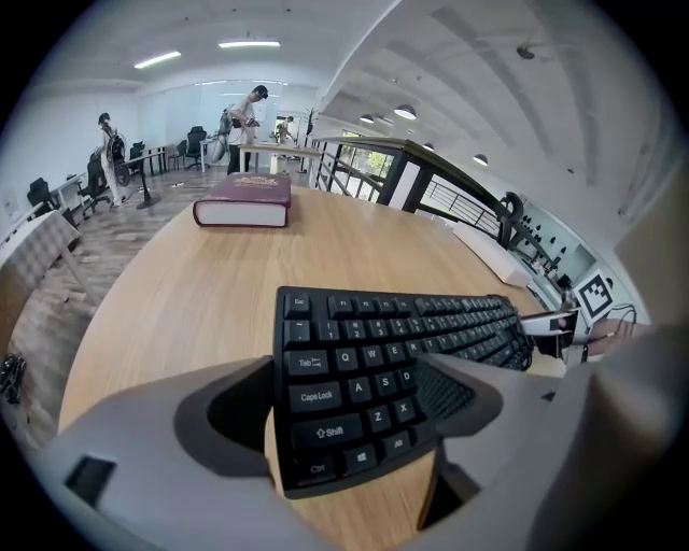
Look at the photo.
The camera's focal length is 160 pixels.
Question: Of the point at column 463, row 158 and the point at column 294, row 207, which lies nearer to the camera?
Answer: the point at column 294, row 207

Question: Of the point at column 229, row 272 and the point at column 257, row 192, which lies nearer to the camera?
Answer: the point at column 229, row 272

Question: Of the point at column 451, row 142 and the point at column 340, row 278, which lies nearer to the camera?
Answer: the point at column 340, row 278

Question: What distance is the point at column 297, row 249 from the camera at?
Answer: ~9.5 in

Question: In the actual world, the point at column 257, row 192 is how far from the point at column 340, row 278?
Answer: ~8.7 in

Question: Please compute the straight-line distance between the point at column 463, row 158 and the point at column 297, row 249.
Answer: ~324.7 in

